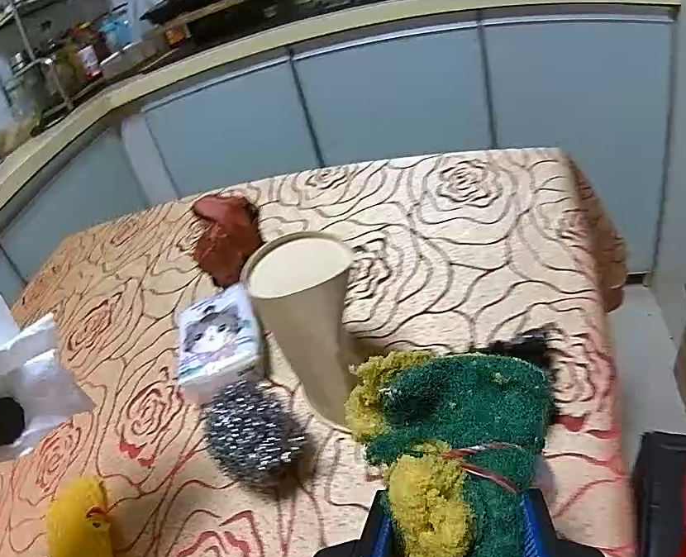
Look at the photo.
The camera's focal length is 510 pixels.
(1) am i right that pixel (435, 128) is further from camera than pixel (270, 444)
(Y/N)
Solution: Y.
(2) How far off is pixel (669, 41) from whoever took this picture?
Solution: Around 77.1 cm.
(3) Which one is deeper in the image, pixel (171, 321) or pixel (625, 188)?
Solution: Pixel (625, 188).
(4) Tell me the distance from the viewpoint to pixel (654, 55).
Solution: Around 79.8 cm.
